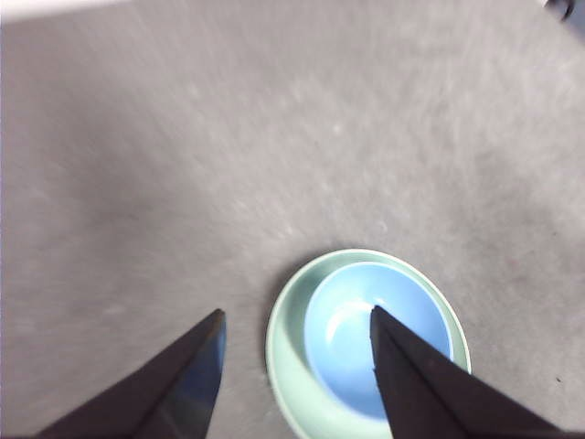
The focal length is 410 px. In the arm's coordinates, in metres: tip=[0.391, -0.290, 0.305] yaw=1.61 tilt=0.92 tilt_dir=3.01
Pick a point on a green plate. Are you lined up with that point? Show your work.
Green plate: at (313, 413)
Where the gripper would land if lowered vertically: (231, 421)
Offset right in the picture ≈ 0.071 m
Offset up in the picture ≈ 0.007 m
Picture right, in the arm's axes = (cos(yaw), sin(yaw)) = (cos(1.61), sin(1.61)) = (-0.039, 0.999)
Picture up, in the arm's axes = (-sin(yaw), cos(yaw)) = (-0.999, -0.039)
Move = offset right * picture right + offset up * picture up = 0.071 * (-0.039, 0.999) + 0.007 * (-0.999, -0.039) = (-0.010, 0.071) m
Target = tip + move = (0.391, -0.290) + (-0.010, 0.071) = (0.381, -0.219) m
Length of the move = sqrt((-0.010)^2 + 0.071^2) = 0.072 m
Lined up (within 0.02 m)? 0.072 >= 0.02, so no
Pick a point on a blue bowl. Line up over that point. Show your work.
Blue bowl: at (338, 347)
Where the gripper would land if lowered vertically: (231, 421)
Offset right in the picture ≈ 0.097 m
Offset up in the picture ≈ 0.065 m
Picture right, in the arm's axes = (cos(yaw), sin(yaw)) = (cos(1.61), sin(1.61)) = (-0.039, 0.999)
Picture up, in the arm's axes = (-sin(yaw), cos(yaw)) = (-0.999, -0.039)
Move = offset right * picture right + offset up * picture up = 0.097 * (-0.039, 0.999) + 0.065 * (-0.999, -0.039) = (-0.069, 0.094) m
Target = tip + move = (0.391, -0.290) + (-0.069, 0.094) = (0.322, -0.196) m
Length of the move = sqrt((-0.069)^2 + 0.094^2) = 0.117 m
Already lined up (within 0.02 m)? 0.117 >= 0.02, so no
